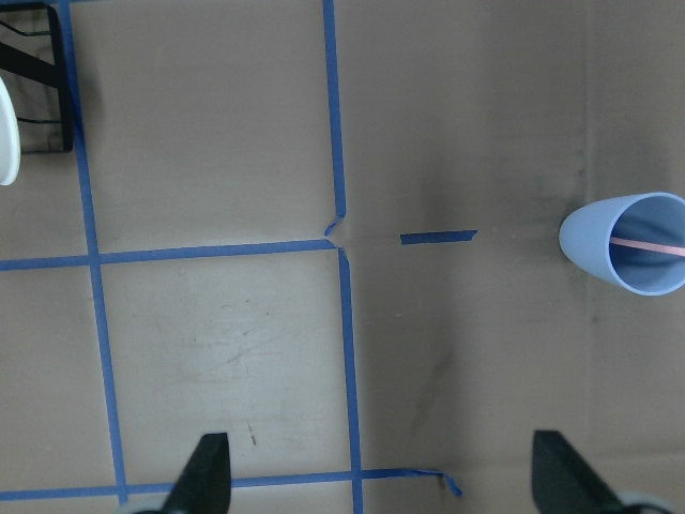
Query: What's the depth of point [446, 216] in this frame? Roughly is fine. Reply in plain English.
Result: 48 centimeters or so.
Query: The cup — depth? Roughly is fine. Reply in plain English.
Result: Approximately 46 centimeters.
